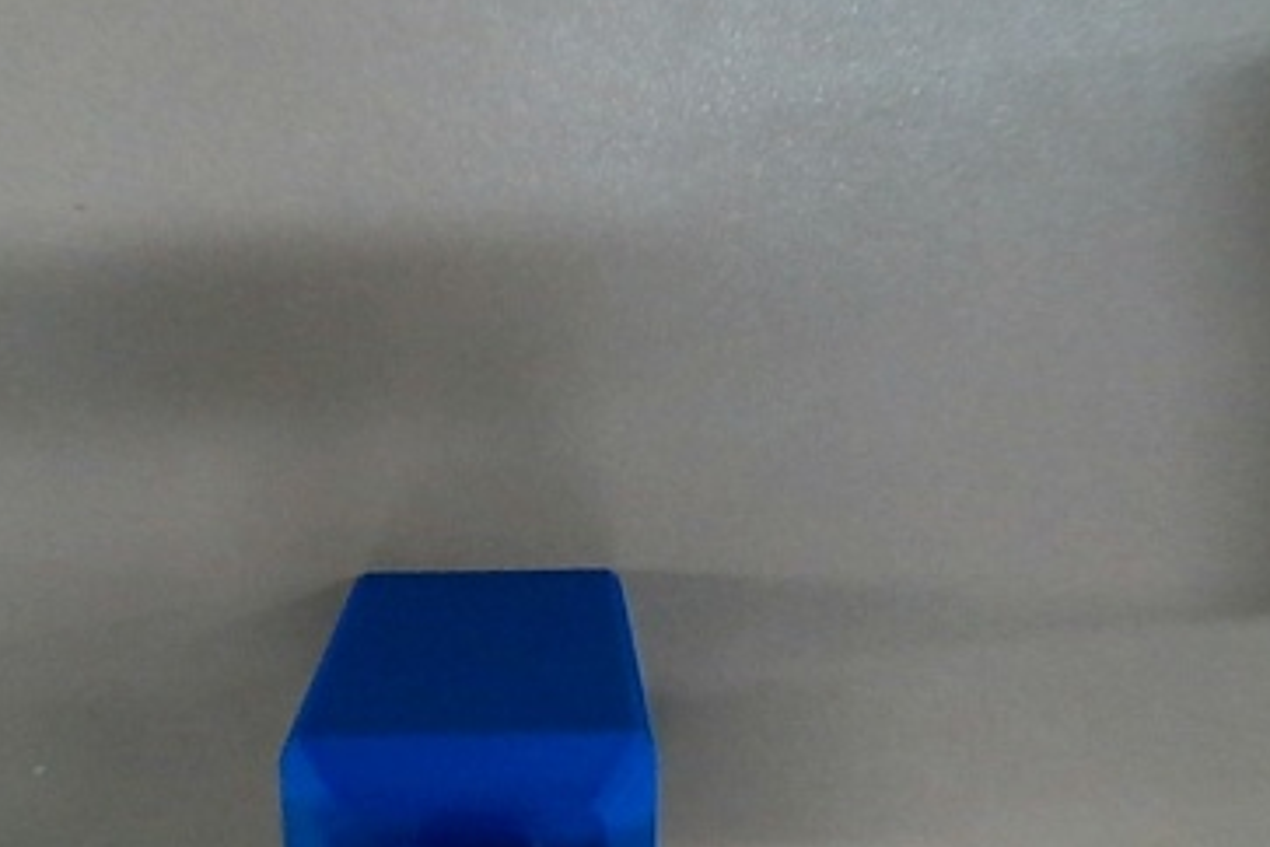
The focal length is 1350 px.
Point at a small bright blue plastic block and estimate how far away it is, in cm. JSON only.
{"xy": [474, 827], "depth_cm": 16.2}
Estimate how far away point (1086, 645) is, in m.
0.234
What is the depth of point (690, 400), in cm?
22.4
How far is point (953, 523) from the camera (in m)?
0.229
